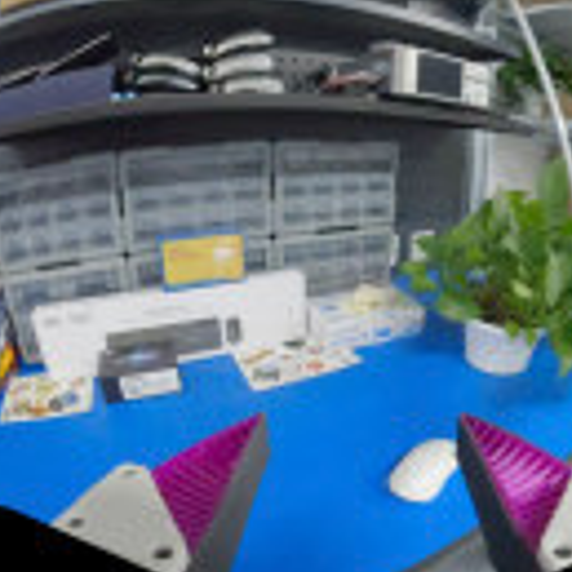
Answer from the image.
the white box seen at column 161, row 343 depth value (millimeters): 662
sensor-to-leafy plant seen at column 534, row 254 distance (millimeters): 481
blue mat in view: yes
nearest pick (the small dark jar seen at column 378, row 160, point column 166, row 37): no small dark jar in this image
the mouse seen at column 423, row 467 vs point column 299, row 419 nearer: mouse seen at column 423, row 467
